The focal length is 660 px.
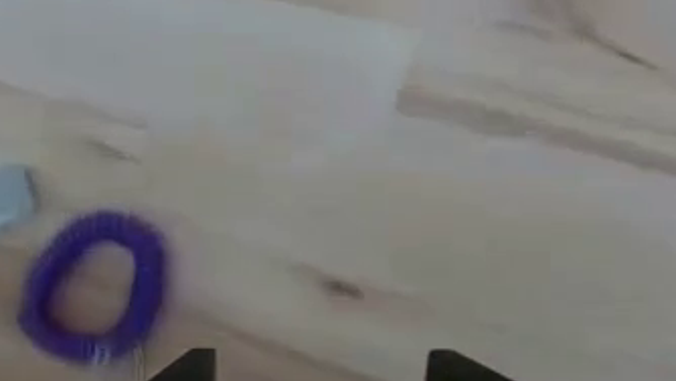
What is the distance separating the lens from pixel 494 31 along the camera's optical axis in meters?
0.178

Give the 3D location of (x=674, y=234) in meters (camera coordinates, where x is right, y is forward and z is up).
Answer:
(0.083, 0.173, -0.011)

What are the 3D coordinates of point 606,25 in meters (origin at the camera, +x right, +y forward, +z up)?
(0.064, 0.173, 0.039)

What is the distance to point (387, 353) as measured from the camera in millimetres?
190

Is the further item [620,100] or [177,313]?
[177,313]

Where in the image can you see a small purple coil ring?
[94, 286]

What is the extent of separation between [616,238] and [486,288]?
0.112ft

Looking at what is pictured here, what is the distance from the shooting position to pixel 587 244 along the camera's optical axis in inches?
6.97

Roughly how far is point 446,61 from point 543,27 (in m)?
0.024

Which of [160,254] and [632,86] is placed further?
[160,254]

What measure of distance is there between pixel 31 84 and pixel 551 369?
7.04 inches

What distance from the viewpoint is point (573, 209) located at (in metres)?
0.177

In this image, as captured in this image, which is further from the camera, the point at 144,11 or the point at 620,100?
the point at 144,11

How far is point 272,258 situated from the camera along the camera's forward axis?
19.5 centimetres

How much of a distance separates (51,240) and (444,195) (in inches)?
4.95

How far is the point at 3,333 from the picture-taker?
218mm

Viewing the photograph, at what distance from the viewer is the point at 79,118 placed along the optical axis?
0.203m

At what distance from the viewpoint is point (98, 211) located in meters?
0.204
